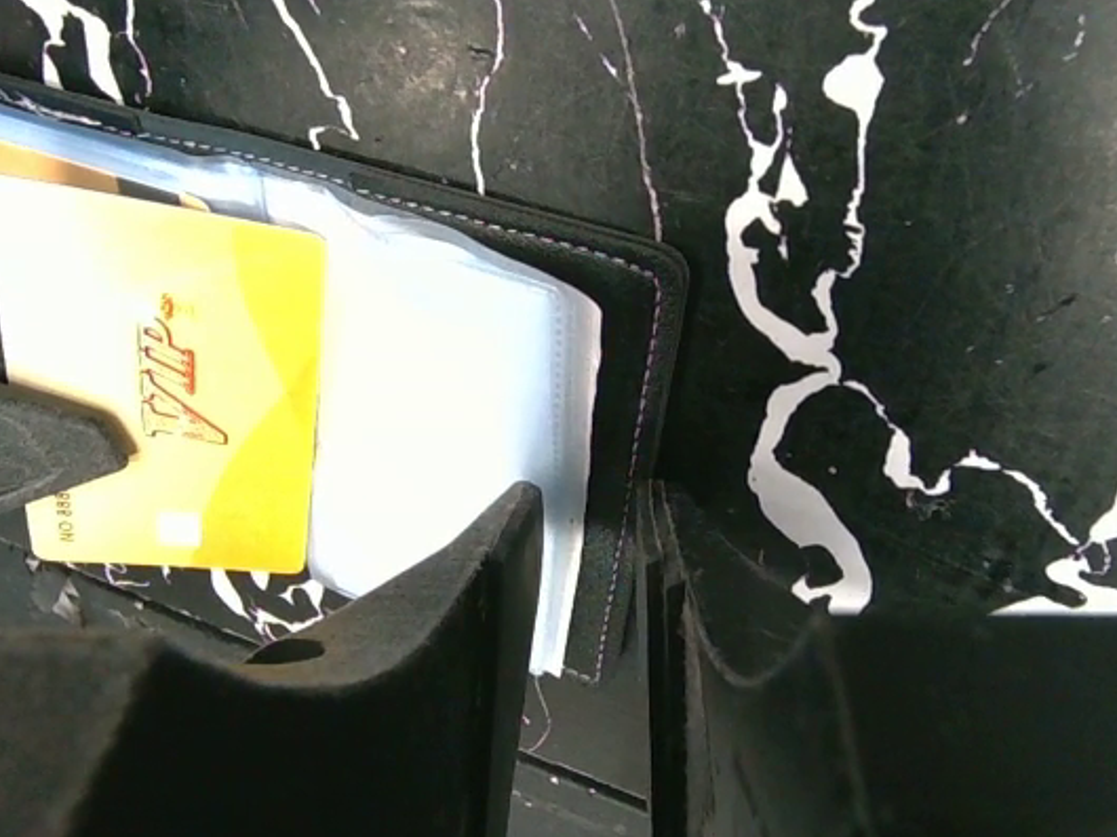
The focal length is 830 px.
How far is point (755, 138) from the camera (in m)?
0.112
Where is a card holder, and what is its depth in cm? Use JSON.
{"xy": [635, 277], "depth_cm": 12.9}
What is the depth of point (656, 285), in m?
0.129
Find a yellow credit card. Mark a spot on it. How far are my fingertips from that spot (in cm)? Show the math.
Where the fingertips would meet: pixel (588, 495), depth ≈ 14.9 cm
Yellow credit card: pixel (171, 319), depth ≈ 14.7 cm
Ahead = object depth − fingertip depth = 14.7 − 14.9 = -0.2 cm
Right of the fingertips ≈ -7.4 cm
Down from the fingertips ≈ -3.2 cm
Straight-line distance = √(ahead² + right² + down²) = √((-0.2)² + (-7.4)² + (-3.2)²) = 8.1 cm
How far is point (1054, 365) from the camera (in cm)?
11.3
